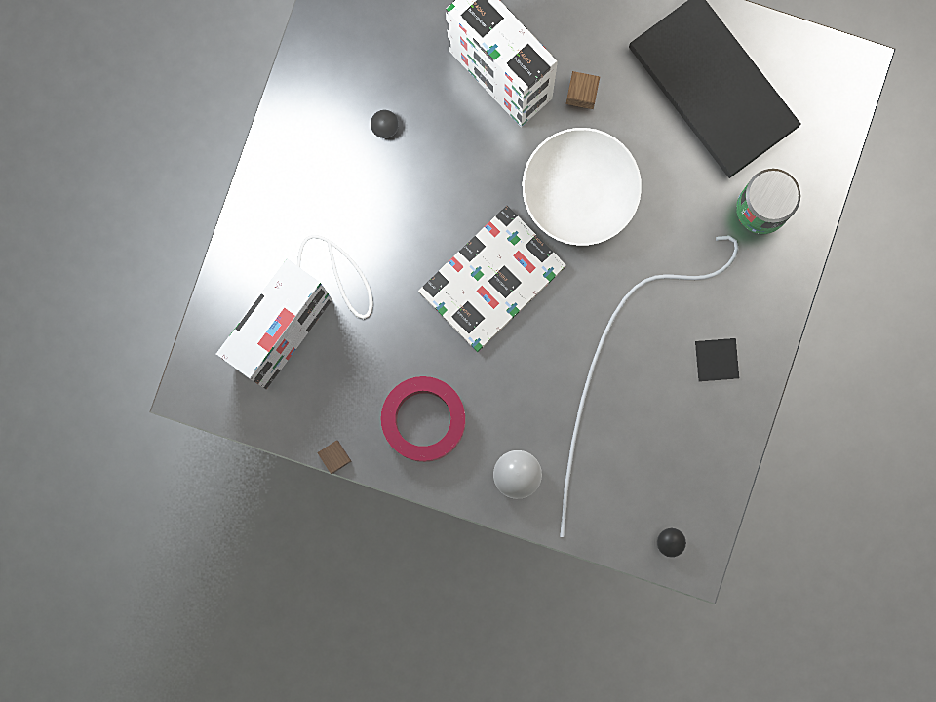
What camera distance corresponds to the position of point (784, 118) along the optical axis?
2.69m

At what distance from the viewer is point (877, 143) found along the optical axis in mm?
3564

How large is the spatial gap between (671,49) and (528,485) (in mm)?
642

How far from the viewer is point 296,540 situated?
3509mm

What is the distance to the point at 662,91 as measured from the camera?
8.941 ft

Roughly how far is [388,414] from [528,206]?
0.35 m

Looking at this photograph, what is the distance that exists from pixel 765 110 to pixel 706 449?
480 mm

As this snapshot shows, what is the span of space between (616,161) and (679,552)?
548 mm

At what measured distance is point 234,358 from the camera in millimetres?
2509

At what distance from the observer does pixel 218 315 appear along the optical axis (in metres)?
2.71

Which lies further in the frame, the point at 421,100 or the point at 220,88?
the point at 220,88

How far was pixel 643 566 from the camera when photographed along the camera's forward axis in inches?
104.97

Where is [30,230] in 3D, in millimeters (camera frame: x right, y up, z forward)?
(-806, 222, 3568)

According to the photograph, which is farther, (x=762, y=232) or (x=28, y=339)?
(x=28, y=339)

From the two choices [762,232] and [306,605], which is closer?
[762,232]

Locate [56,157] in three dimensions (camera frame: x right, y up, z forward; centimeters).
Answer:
(-76.2, 35.8, 358.0)

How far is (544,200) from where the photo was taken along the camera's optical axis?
270.4cm
